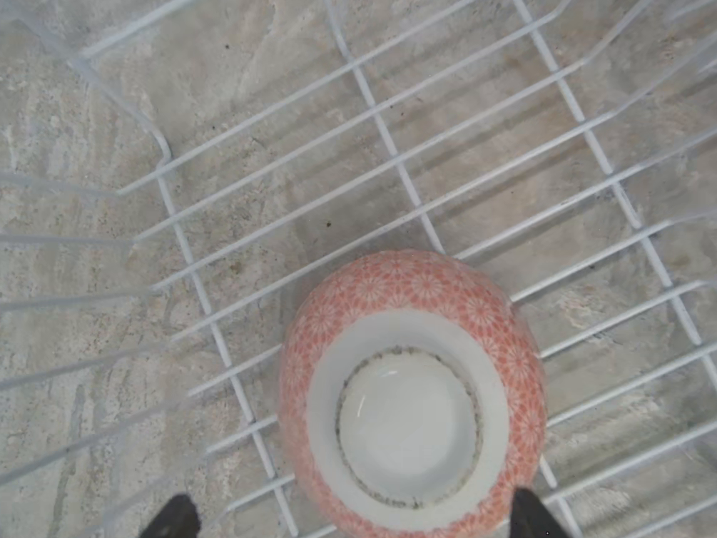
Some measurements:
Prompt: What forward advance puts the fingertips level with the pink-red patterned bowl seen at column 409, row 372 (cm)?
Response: 6.1 cm

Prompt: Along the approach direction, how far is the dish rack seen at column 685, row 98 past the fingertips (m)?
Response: 0.177 m

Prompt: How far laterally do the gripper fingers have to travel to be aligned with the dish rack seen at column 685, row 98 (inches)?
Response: right 6.7 in

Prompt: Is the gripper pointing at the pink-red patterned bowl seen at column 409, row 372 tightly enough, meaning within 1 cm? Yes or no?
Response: no

